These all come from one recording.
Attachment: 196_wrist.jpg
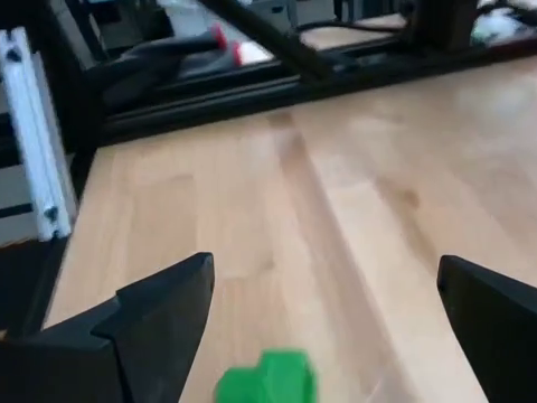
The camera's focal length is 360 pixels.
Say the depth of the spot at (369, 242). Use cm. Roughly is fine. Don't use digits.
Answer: Twenty-two centimetres.
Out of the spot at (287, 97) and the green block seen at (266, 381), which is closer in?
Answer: The green block seen at (266, 381).
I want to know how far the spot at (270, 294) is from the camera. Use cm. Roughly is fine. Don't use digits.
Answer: Twenty-one centimetres.
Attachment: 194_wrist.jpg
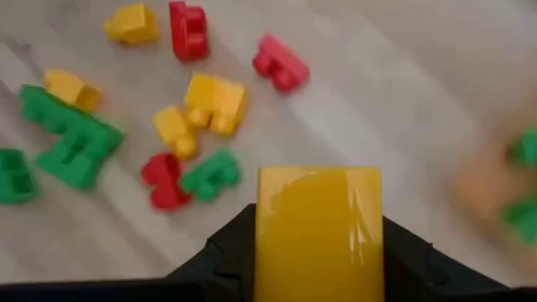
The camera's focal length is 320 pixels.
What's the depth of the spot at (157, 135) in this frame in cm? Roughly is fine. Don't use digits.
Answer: Forty-one centimetres.
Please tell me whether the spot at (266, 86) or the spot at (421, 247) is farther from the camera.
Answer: The spot at (266, 86).
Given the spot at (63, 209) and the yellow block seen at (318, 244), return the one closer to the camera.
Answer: The yellow block seen at (318, 244).
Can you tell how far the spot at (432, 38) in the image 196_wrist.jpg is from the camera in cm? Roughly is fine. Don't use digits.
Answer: Thirty-five centimetres.
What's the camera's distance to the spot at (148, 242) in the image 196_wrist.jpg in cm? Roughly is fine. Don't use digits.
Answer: Twenty-six centimetres.
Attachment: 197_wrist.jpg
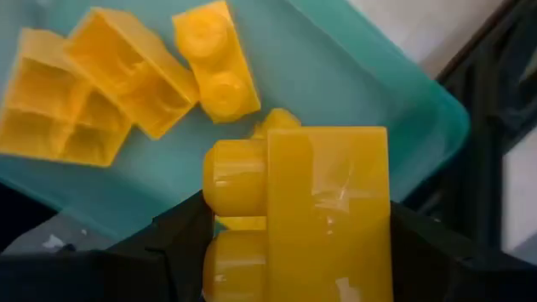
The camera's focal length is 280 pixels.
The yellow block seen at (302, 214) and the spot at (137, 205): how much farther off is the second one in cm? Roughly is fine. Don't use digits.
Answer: Fifteen centimetres.
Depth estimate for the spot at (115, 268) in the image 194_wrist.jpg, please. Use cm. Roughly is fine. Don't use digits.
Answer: Forty centimetres.
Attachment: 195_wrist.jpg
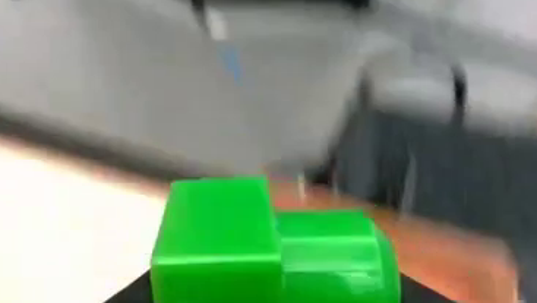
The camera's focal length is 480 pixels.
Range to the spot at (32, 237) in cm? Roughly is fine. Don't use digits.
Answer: Thirty-five centimetres.
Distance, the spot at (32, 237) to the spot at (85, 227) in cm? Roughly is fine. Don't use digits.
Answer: Four centimetres.
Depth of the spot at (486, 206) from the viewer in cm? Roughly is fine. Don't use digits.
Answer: Forty-five centimetres.
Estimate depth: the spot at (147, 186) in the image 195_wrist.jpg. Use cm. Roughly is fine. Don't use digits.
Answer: Thirty-nine centimetres.
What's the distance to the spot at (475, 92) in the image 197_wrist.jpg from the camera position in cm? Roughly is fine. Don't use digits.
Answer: Eighteen centimetres.
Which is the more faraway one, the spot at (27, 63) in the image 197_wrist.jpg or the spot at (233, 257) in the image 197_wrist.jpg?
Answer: The spot at (27, 63) in the image 197_wrist.jpg.
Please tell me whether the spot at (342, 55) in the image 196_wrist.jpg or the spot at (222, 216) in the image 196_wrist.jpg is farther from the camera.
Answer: The spot at (342, 55) in the image 196_wrist.jpg.
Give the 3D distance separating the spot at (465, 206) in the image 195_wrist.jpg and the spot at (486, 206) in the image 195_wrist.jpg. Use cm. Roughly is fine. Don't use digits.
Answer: Two centimetres.
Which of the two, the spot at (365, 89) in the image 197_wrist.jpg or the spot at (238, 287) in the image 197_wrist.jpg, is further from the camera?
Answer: The spot at (365, 89) in the image 197_wrist.jpg.
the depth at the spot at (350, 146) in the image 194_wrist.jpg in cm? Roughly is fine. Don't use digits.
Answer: Thirty-seven centimetres.
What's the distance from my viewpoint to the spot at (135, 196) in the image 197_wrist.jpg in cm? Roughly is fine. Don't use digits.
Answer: Twenty-three centimetres.
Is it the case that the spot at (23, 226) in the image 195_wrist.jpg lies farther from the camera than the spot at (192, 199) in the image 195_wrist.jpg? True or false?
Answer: True.
